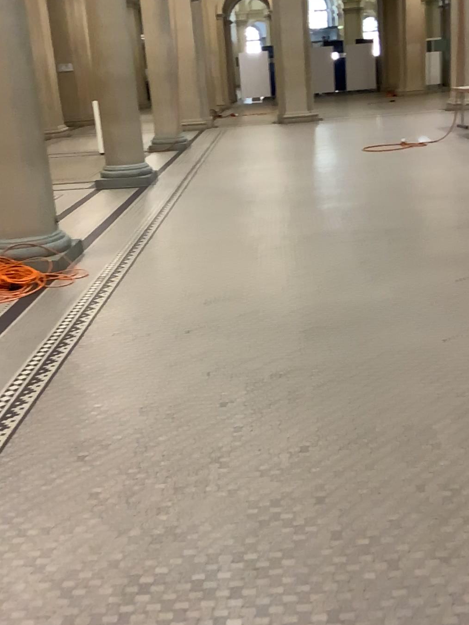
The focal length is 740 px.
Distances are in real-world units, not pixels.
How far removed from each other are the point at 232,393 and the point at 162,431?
1.42 feet

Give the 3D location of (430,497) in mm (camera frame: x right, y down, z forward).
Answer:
(675, 636, 2561)

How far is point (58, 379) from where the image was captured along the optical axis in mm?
3804

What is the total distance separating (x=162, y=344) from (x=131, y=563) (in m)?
1.85

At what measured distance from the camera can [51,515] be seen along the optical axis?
2696mm

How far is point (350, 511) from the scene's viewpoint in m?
2.53

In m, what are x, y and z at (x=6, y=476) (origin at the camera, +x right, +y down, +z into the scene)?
(-0.88, 0.63, 2.97)

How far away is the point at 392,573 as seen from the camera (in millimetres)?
2226

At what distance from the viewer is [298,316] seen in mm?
4394

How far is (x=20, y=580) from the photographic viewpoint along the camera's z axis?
2379mm

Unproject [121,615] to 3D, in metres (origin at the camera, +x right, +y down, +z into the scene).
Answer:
(-0.32, 0.86, 2.19)

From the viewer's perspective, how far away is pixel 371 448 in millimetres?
2901

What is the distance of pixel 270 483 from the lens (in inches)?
108

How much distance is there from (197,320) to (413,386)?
5.01 ft

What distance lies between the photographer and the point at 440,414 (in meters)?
3.12
